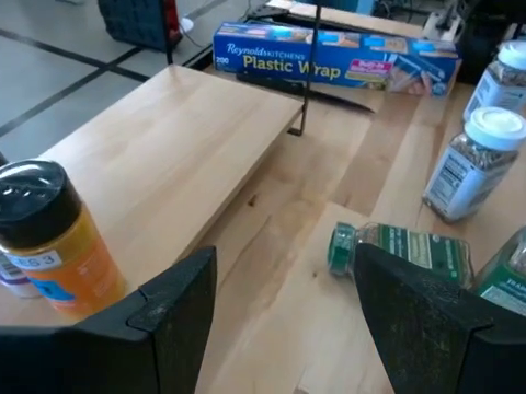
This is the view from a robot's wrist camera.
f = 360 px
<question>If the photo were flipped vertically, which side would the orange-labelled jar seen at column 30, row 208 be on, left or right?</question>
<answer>left</answer>
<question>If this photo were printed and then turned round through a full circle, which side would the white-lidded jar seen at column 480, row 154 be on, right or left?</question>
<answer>right</answer>
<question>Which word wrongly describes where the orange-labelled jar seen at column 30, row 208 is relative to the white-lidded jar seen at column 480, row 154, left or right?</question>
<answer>right</answer>
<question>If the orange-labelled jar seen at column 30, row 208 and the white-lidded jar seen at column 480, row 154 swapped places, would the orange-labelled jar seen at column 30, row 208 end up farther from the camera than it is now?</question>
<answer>yes</answer>
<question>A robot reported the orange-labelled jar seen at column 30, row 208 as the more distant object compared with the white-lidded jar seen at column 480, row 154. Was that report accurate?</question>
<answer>no</answer>
